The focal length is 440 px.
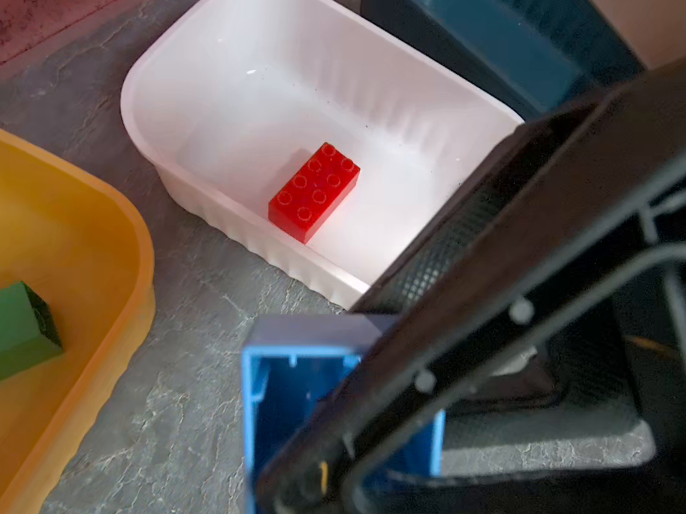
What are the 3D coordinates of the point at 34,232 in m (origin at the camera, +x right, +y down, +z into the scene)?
(-0.193, -0.013, 0.273)

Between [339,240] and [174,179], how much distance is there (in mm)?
115

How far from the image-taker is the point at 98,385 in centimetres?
20.4

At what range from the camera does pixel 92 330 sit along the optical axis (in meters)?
0.25

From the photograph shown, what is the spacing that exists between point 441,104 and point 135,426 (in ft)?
0.91

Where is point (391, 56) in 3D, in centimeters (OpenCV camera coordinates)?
(3.3, -12.5, 31.1)

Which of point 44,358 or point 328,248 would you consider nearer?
point 44,358

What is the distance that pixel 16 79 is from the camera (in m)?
0.32

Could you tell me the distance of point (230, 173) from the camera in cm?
31.3

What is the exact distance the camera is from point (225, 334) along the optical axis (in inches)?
10.70

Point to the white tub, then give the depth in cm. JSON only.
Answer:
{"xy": [138, 83], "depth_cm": 25.7}

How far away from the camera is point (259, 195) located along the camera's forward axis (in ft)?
1.02

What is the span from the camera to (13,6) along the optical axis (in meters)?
0.33

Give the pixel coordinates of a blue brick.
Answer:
[292,399]

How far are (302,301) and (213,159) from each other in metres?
0.11

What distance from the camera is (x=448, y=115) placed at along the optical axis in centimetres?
32.0

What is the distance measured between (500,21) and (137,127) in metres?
0.35

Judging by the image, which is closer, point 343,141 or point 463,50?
point 463,50

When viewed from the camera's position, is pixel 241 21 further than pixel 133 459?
Yes
